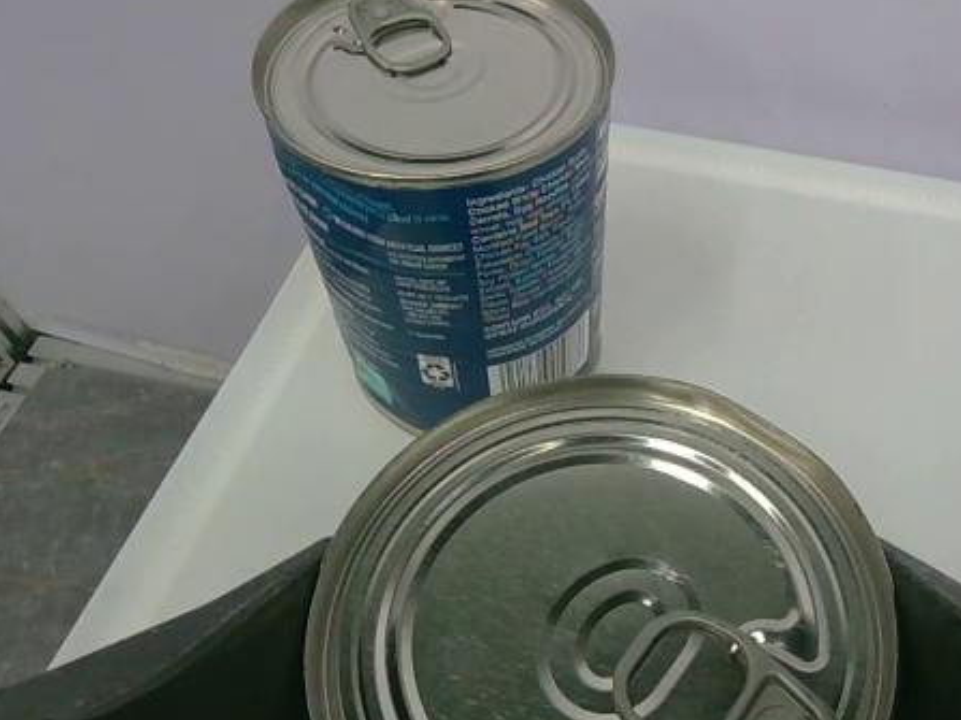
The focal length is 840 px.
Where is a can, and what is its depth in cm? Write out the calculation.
Location: (433, 89)
Endpoints: (305, 229), (608, 124)
Size in the image = √((608 - 305)² + (229 - 124)²) = 321 px
Actual size ≈ 8.0 cm
Depth = focal length · actual size / size in the image = 840 · 8.0 / 321 = 20.9 cm
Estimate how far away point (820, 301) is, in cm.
30.1
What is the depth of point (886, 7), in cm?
32.3
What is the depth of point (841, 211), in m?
0.324
